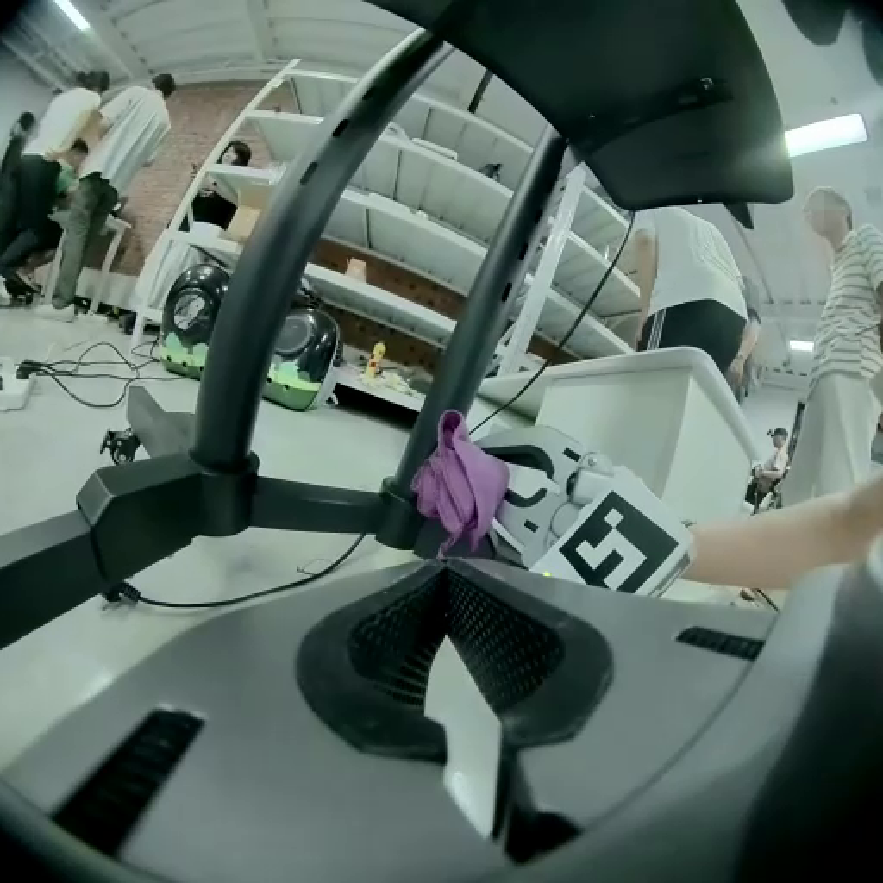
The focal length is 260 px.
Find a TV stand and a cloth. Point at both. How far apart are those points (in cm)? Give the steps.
TV stand: pixel (271, 294), depth ≈ 15.5 cm
Cloth: pixel (461, 483), depth ≈ 20.6 cm
Offset in the image plane ≈ 19.6 cm
Depth offset = 20.6 - 15.5 = 5.1 cm
Total distance = √(offset in the image plane² + depth offset²) = √(19.6² + 5.1²) = 20.3 cm
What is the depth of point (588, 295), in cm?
175.7
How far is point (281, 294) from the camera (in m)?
0.161
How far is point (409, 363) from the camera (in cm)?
184.0
